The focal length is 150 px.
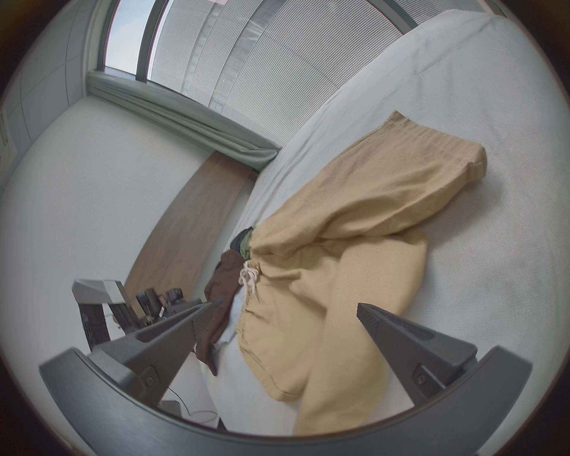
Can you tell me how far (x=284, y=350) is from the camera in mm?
183

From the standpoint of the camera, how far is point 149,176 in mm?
858

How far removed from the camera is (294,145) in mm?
784

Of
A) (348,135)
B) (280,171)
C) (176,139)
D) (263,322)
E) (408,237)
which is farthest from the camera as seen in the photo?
(176,139)

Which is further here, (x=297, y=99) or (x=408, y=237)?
(x=297, y=99)

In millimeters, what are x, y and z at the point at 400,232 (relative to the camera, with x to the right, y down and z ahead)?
(108, 3, 122)

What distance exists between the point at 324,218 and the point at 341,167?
146 mm

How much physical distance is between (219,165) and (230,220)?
1.672 feet

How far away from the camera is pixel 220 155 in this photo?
3.987ft

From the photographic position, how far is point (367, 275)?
119 mm

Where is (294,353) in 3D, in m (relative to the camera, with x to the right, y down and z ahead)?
(0.014, 0.159, 0.163)

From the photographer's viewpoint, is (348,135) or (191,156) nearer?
(348,135)

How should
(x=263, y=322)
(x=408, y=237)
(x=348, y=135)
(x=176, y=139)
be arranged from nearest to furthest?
1. (x=408, y=237)
2. (x=263, y=322)
3. (x=348, y=135)
4. (x=176, y=139)

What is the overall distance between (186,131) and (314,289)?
1456 millimetres

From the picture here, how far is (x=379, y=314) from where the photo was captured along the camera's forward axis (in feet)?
0.222

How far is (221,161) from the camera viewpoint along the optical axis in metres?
1.203

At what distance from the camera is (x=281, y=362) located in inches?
6.58

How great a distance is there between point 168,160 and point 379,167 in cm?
138.3

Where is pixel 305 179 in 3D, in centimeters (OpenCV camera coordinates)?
(6.0, -13.7, 41.5)

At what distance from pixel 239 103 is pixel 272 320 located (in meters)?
1.386

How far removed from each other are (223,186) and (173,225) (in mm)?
480

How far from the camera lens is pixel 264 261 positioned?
0.319 meters

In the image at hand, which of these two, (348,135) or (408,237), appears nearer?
(408,237)
